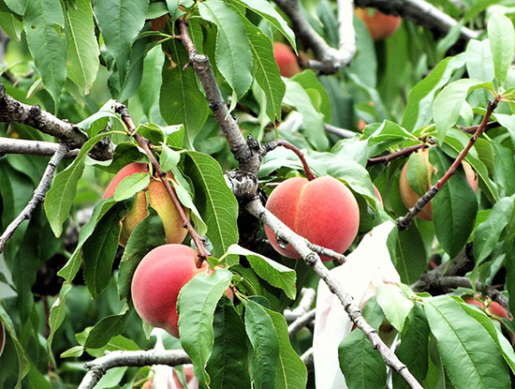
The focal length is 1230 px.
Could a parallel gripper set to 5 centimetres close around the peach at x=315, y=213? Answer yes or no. No.
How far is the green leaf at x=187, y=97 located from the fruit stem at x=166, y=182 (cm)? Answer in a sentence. The vector from the green leaf at x=187, y=97 to the fruit stem at x=166, y=182 has a length of 14.3 centimetres.
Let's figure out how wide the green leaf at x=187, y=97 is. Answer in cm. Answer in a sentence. For the green leaf at x=187, y=97, the width is 3.3 centimetres.
